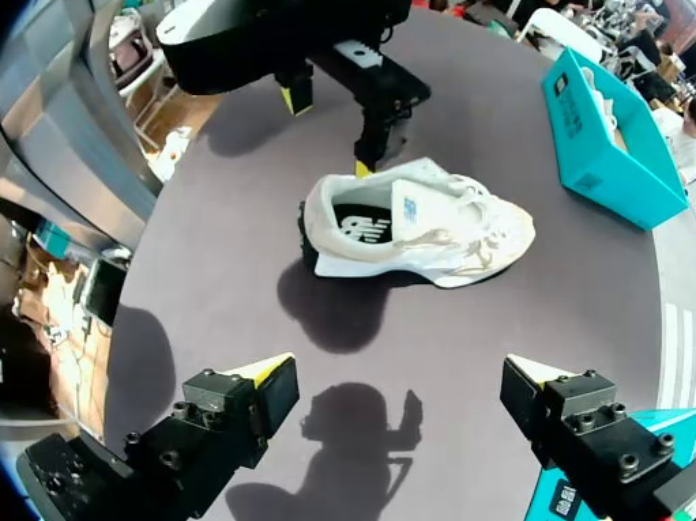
how far is pixel (237, 255) from the shoe at pixel (417, 222) in real life
Answer:
8.9 inches
what depth is the shoe at pixel (417, 222) at
Answer:
10.5 inches
Is the distance from the camera to pixel (214, 404) smaller than the distance from the camera to pixel (634, 249)? Reply YES or NO.
Answer:
YES
Which lies at the greater depth: pixel (237, 255) or pixel (412, 38)?
Answer:
pixel (412, 38)
Pixel (331, 376) or pixel (602, 203): which one is farther away from the camera?
Answer:
pixel (602, 203)
How far back from the lens is pixel (185, 248)?
Answer:
13.8 inches
Let me check the distance from pixel (634, 249) to pixel (214, 404).
Answer:
27.0 inches
